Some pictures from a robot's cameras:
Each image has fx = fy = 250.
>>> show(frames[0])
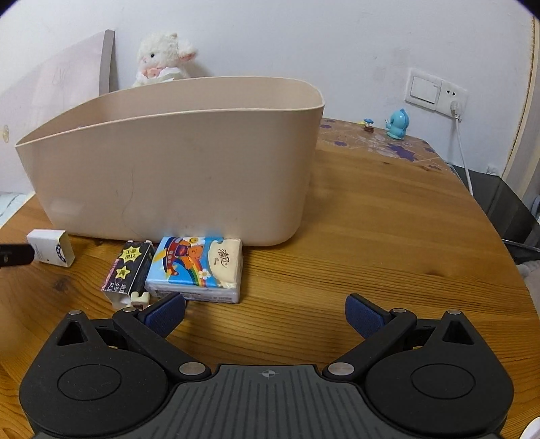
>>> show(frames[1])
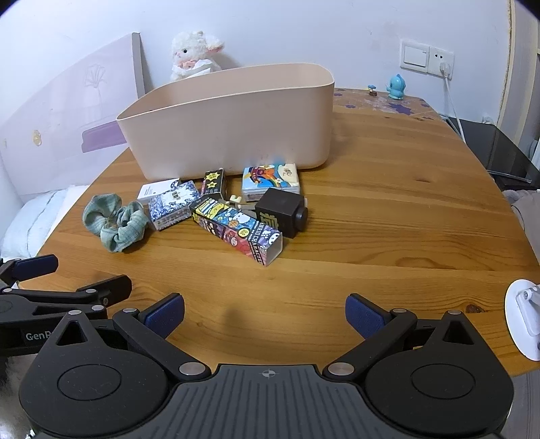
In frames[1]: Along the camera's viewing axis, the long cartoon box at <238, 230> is 23.6 cm out.
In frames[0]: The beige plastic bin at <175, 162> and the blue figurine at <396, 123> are 51.5 cm apart.
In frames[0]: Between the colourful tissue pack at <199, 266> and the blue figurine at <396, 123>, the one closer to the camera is the colourful tissue pack.
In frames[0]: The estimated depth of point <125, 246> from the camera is 17.9 cm.
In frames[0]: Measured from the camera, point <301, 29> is 42.2 cm away.
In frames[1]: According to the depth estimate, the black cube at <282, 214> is 23.6 cm from the camera.
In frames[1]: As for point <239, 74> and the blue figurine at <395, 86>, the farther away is the blue figurine at <395, 86>.
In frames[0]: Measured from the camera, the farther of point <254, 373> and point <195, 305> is point <195, 305>.
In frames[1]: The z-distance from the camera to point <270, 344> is 18.4 cm.
